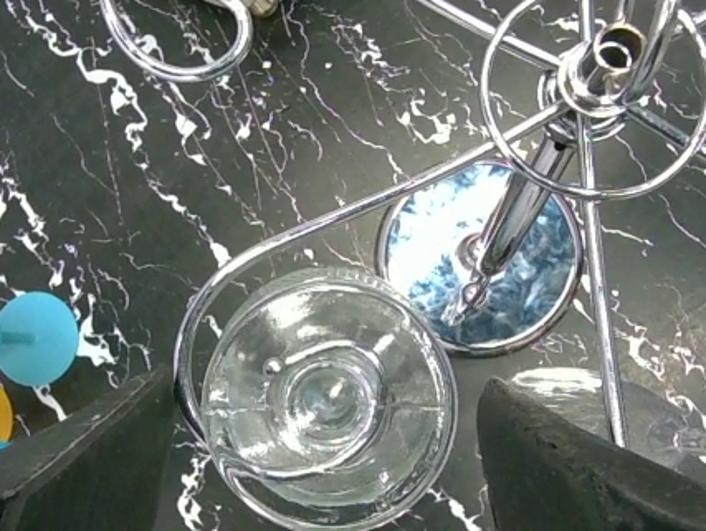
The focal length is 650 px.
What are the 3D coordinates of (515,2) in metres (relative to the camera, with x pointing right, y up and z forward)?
(0.121, 0.197, 0.501)

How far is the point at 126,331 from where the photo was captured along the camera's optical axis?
497 millimetres

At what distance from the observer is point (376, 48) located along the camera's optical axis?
0.506 meters

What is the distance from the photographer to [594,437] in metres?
0.104

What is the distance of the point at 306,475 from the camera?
139mm

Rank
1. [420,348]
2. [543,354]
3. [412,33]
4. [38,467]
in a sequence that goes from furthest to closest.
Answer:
[412,33] → [543,354] → [420,348] → [38,467]

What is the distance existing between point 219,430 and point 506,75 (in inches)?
16.58

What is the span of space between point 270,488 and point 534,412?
0.059 meters

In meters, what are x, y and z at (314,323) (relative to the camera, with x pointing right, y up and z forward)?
(-0.008, -0.013, 0.140)

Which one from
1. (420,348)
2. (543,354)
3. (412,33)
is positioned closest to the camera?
(420,348)

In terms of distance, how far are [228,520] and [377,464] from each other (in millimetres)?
375

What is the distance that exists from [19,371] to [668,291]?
1.617 feet

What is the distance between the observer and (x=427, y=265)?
0.463m

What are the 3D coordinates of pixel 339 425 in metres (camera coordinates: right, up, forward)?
(-0.003, -0.035, 0.141)

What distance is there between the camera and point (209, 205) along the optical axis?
1.651 feet

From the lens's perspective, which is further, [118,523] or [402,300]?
[402,300]

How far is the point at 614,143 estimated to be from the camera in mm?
480

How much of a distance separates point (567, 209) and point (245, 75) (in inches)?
10.43

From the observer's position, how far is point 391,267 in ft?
1.532

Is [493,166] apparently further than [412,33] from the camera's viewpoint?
No

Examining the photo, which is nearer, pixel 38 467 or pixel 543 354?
pixel 38 467

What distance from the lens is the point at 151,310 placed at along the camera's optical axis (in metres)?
0.497

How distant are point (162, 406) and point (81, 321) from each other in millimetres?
403
